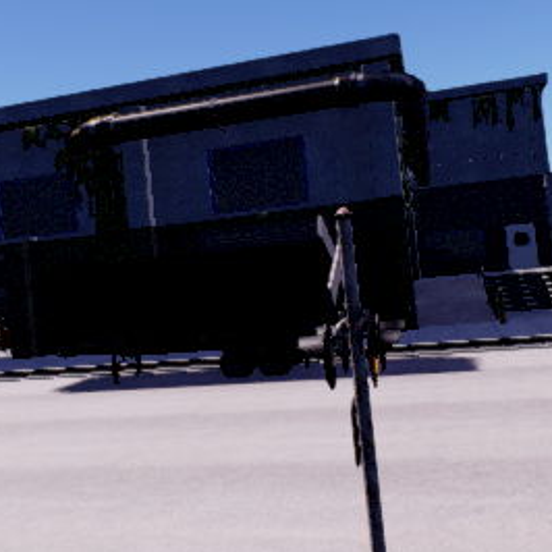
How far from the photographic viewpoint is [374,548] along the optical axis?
4527 millimetres

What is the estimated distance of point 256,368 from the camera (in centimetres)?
2028

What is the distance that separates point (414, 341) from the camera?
2105 centimetres

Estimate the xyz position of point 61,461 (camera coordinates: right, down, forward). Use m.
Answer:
(-3.63, 3.11, 11.20)

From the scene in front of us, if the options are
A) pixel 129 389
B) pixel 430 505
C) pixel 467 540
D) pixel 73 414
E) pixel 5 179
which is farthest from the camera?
pixel 5 179

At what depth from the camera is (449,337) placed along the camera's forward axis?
21254 mm

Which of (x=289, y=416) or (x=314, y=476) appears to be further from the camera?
(x=289, y=416)

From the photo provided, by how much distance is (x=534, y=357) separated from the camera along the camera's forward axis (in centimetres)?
1733

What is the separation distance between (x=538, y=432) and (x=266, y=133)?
1800cm

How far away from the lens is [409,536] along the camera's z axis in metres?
6.92

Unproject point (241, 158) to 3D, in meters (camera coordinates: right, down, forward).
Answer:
(-1.41, -4.72, 26.26)

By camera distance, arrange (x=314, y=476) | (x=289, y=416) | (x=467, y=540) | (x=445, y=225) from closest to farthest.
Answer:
(x=467, y=540) < (x=314, y=476) < (x=289, y=416) < (x=445, y=225)

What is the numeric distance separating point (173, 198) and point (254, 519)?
66.9 feet

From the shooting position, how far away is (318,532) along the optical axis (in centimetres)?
723

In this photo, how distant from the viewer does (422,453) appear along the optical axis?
32.1 ft

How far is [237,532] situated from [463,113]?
5054cm

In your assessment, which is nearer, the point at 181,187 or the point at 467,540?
the point at 467,540

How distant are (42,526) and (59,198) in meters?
22.0

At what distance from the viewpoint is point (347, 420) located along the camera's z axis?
12310mm

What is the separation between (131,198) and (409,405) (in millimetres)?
17051

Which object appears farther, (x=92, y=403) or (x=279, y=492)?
(x=92, y=403)

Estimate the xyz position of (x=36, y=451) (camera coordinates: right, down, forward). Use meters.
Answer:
(-4.39, 3.18, 12.12)

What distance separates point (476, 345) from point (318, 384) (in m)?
5.86
